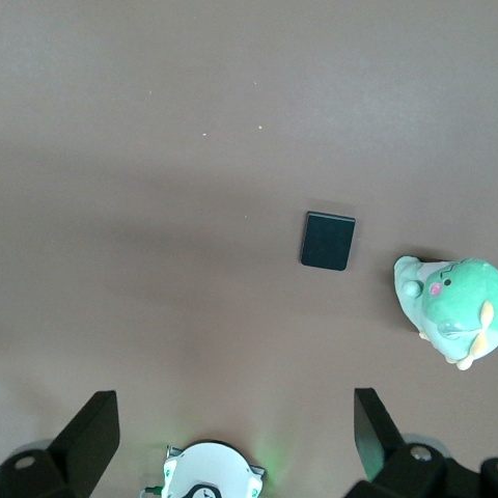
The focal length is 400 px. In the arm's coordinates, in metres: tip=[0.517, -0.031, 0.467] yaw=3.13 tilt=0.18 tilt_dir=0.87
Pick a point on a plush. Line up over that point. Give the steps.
Plush: at (457, 307)
Where the gripper would land: (287, 212)
Gap right in the image ≈ 0.201 m
Gap up in the image ≈ -0.082 m
Image right, in the arm's axes = (cos(yaw), sin(yaw)) = (cos(3.13), sin(3.13)) = (-1.000, 0.012)
Image up, in the arm's axes = (-sin(yaw), cos(yaw)) = (-0.012, -1.000)
Move = gap right × image right + gap up × image up = 0.201 × (-1.000, 0.012) + (-0.082) × (-0.012, -1.000) = (-0.200, 0.084) m
Goal = tip + move = (0.517, -0.031) + (-0.200, 0.084) = (0.317, 0.053) m
Length of the move = √((-0.200)² + 0.084²) = 0.217 m
Already lined up (within 0.02 m)? 0.217 ≥ 0.02, so no
